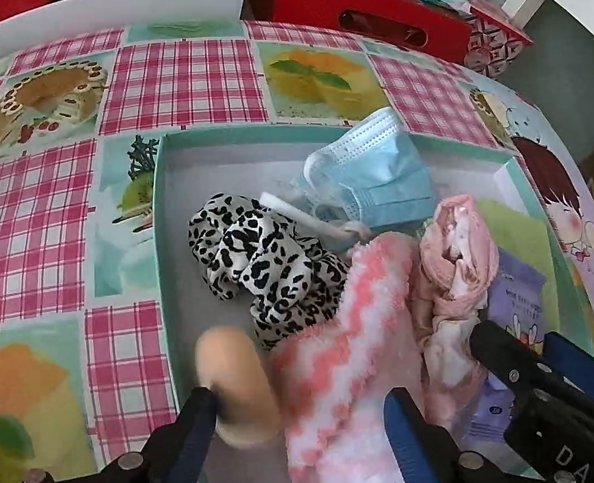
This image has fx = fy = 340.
Looking at this photo, would you say the pink-and-white fuzzy sock at (343, 386) is nearer to the camera than the shallow teal-rimmed box at (159, 213)? Reply YES or NO.

YES.

How far is the beige puff at (237, 374) from where the picture was taken? Don't use digits.

Eleven centimetres.

What distance is there between the surface at (68, 165) and the pink cloth at (455, 258)? Don't use digits.

Twenty-four centimetres.

quick q: the surface at (433, 190) farther from cam than the leopard-print scrunchie at (254, 258)? Reply YES or NO.

YES.

the depth at the pink cloth at (455, 258)? Don't use digits.

Fourteen centimetres.

Find the depth of the surface at (68, 165). Don't use digits.

Nineteen centimetres.

From the camera's point of view, is the blue face mask at (376, 175) more than 40 centimetres away? Reply YES or NO.

NO.

Give me the range from the camera to the surface at (356, 231). Don't use digits.

Seventeen centimetres.

